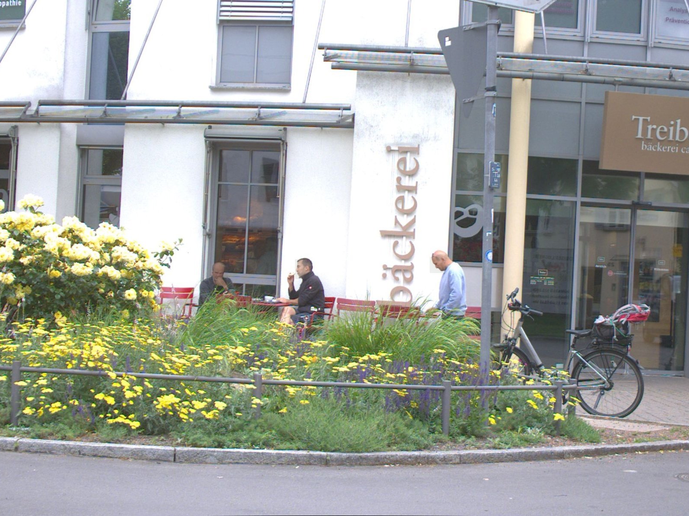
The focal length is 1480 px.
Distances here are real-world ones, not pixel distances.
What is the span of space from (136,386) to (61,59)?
38.5ft

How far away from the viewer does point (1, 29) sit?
2122 centimetres

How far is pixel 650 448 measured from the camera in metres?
11.3

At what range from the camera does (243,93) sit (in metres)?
19.7

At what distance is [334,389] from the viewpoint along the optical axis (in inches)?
426

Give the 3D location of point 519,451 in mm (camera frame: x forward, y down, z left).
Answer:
(10532, 1370, -1250)

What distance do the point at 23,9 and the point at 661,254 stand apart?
10022 mm

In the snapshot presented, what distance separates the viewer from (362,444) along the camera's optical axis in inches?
388

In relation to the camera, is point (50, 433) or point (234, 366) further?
point (234, 366)

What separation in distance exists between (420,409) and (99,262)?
374 centimetres

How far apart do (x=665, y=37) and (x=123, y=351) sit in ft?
37.2

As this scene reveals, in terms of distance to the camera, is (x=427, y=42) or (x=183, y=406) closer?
(x=183, y=406)

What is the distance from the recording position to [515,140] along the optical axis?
19.5 meters

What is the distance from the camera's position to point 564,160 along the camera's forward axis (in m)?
19.7

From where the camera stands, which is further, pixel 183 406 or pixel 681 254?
pixel 681 254

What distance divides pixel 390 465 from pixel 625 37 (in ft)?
36.8

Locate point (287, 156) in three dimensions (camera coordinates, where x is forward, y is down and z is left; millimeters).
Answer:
(22614, -1548, 871)

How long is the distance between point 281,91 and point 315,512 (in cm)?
1216

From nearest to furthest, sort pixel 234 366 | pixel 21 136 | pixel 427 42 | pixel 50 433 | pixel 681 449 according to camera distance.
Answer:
pixel 50 433
pixel 234 366
pixel 681 449
pixel 427 42
pixel 21 136

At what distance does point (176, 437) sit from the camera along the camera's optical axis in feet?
32.5

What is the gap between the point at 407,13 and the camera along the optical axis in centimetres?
1900

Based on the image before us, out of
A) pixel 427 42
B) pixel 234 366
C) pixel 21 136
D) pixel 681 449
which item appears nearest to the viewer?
pixel 234 366

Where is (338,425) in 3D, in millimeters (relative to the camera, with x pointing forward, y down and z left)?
(9954, 1121, 39)
